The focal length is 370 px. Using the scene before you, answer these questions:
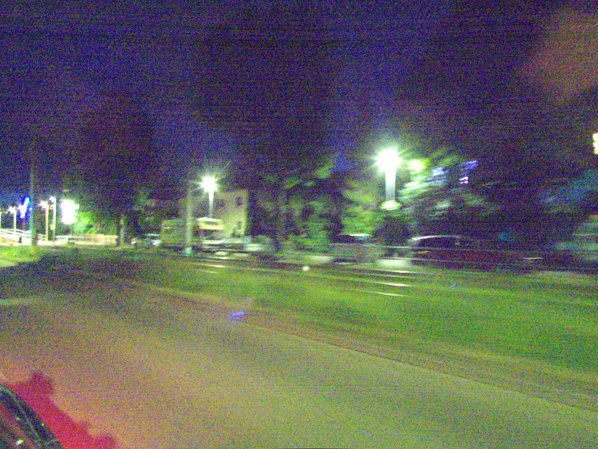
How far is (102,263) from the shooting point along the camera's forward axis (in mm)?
12417

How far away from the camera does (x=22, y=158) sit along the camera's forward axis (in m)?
21.9

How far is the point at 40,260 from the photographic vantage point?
1622 cm

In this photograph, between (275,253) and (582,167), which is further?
(582,167)

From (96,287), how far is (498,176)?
18.1 m

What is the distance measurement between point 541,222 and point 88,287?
19280mm

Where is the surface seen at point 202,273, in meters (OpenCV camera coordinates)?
(-2.45, 1.21, 9.61)

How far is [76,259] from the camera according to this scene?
1413 centimetres

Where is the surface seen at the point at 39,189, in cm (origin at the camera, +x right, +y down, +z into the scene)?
(-1342, -174, 1996)

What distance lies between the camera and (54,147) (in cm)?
2054

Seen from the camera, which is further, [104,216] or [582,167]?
[104,216]

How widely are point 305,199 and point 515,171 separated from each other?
1533cm

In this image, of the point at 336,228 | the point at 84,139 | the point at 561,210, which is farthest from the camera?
the point at 84,139

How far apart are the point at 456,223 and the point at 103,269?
1655 cm

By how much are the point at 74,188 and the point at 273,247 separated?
43591 millimetres

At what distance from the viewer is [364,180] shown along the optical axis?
2709 centimetres

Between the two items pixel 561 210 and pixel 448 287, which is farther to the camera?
pixel 561 210

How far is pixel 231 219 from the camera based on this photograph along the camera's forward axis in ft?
154

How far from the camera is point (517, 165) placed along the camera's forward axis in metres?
18.8

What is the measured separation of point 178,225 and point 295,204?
8.79 meters

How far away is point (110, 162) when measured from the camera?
110 ft

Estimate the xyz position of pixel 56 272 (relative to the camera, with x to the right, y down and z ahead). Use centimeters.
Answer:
(-819, 158, 1305)

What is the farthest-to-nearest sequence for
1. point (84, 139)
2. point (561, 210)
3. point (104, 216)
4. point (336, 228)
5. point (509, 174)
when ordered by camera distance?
point (104, 216) > point (84, 139) > point (336, 228) > point (561, 210) > point (509, 174)
